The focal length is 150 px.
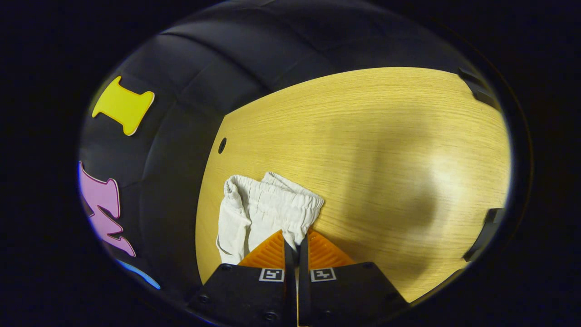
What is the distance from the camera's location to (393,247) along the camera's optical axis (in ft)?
0.244

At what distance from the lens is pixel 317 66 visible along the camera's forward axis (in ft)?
1.218

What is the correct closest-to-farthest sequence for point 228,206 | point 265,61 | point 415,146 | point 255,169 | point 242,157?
1. point 415,146
2. point 228,206
3. point 255,169
4. point 242,157
5. point 265,61

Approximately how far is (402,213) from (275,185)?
126mm

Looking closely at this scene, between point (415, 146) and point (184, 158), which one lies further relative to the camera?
point (184, 158)

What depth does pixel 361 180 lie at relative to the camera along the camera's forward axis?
0.113 meters

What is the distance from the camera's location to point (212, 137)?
0.479 m

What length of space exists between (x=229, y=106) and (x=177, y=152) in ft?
0.913

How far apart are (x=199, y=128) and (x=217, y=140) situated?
8.9cm

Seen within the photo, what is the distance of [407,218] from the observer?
7.6 centimetres

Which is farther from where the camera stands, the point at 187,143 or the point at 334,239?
the point at 187,143

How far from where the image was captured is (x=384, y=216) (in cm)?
8.9

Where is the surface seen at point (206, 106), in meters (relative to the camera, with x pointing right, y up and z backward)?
(-0.310, 0.253, -0.424)

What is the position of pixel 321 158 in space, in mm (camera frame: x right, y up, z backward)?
(31, 10, -146)

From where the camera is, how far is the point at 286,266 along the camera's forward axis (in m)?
0.073

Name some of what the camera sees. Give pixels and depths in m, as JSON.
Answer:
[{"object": "table", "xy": [386, 150], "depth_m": 0.103}]

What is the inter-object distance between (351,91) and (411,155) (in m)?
0.107

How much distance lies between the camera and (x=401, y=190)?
0.286 ft
